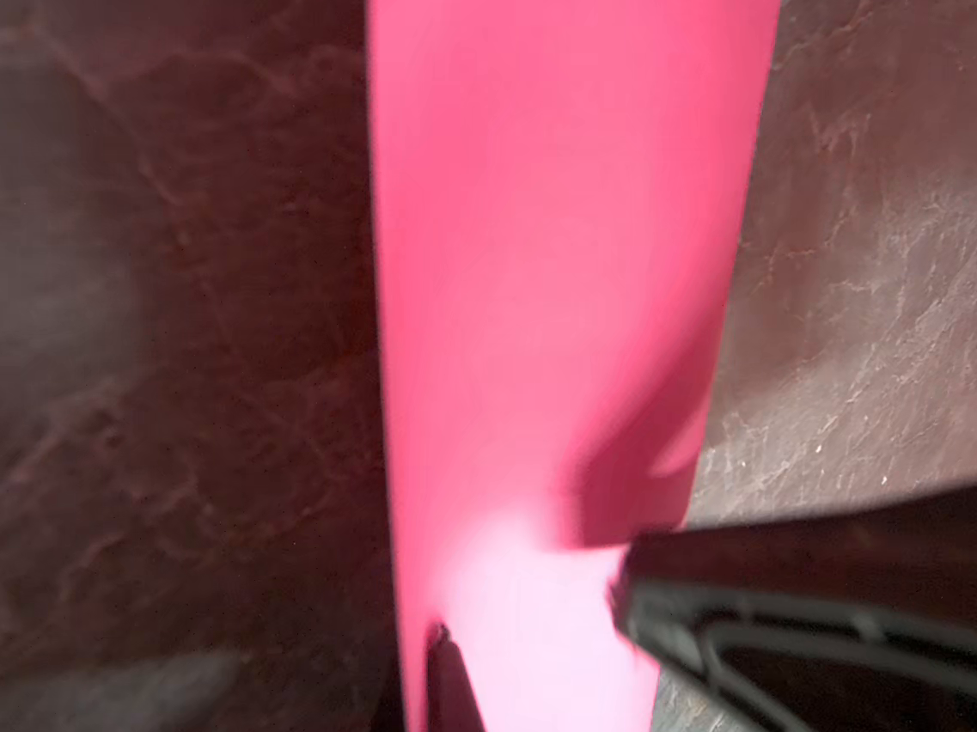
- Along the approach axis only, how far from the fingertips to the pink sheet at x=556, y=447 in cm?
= 1.9
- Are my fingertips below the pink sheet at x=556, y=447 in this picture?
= yes
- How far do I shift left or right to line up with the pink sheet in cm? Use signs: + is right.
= +2.2
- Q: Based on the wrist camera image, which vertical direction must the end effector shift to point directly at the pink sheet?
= up
